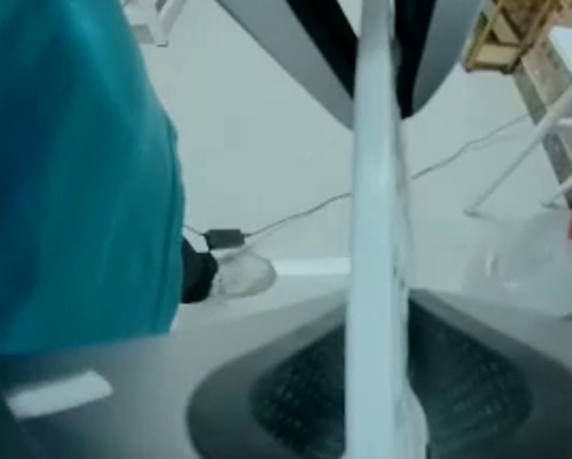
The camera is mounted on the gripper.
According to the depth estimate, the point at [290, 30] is 99mm from the camera.
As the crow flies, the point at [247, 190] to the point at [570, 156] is 1237mm.
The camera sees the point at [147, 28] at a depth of 1380mm.
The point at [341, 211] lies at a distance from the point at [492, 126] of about 736mm.
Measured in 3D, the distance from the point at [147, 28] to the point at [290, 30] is 1687mm.
